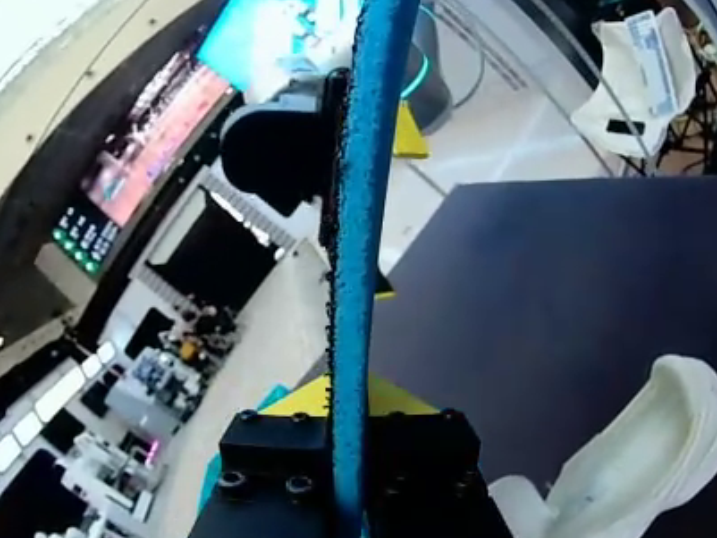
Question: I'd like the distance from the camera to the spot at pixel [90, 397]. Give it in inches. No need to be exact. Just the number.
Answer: 215

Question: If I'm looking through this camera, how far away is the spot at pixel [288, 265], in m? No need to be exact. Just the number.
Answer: 7.29

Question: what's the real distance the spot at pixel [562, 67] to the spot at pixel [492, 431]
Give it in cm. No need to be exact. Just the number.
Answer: 190

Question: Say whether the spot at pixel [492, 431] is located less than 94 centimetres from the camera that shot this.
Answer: Yes.

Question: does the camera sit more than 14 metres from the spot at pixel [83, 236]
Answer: No.

